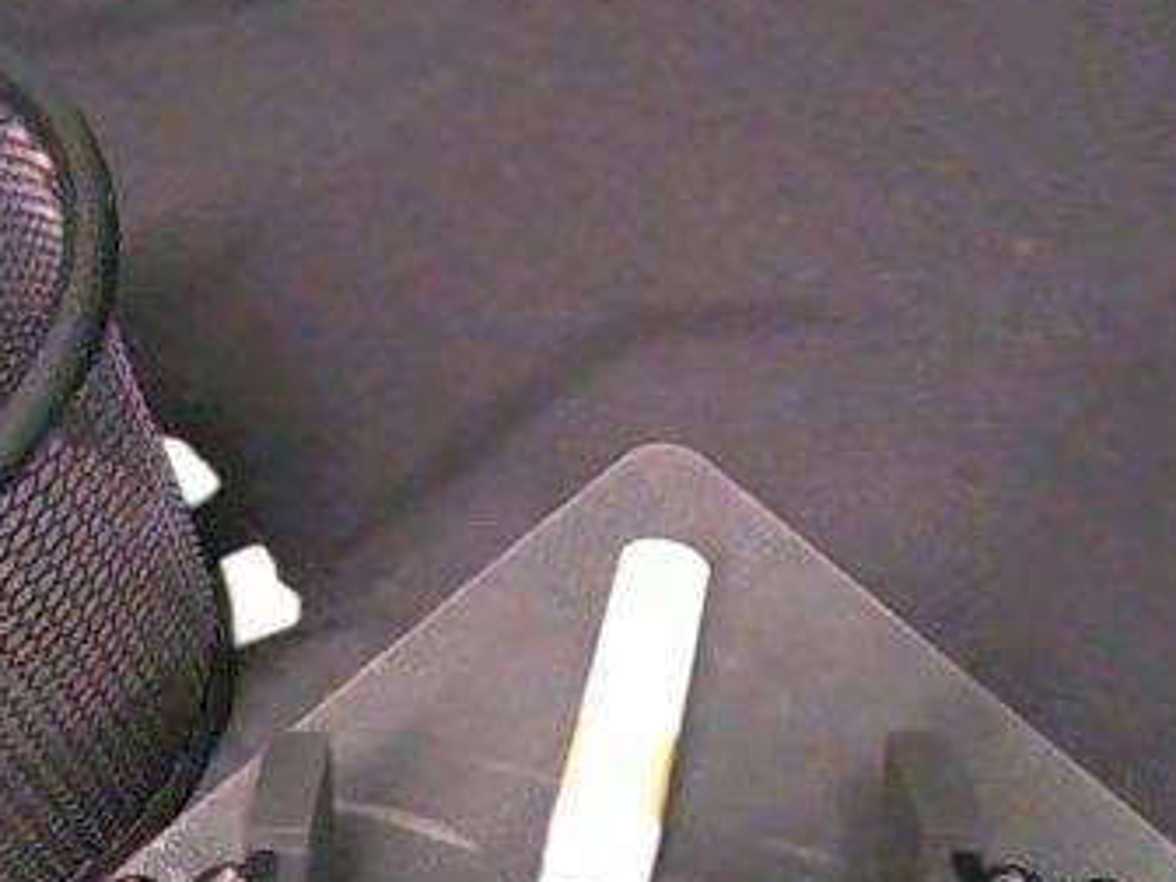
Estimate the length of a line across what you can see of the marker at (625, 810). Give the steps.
True size ~ 1.5 cm
Endpoints: (559, 796), (665, 819)
Apparent size = sqrt((665 - 559)**2 + (819 - 796)**2) = 108 px
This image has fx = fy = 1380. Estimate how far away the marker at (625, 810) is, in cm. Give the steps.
Distance from the camera = focal length * true size / apparent size = 1380 * 1.5 / 108 = 19.2 cm
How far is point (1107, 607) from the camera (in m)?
0.226
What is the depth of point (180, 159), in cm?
28.4
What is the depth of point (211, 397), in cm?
24.7
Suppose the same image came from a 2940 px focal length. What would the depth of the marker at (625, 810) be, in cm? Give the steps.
Distance from the camera = focal length * true size / apparent size = 2940 * 1.5 / 108 = 40.8 cm
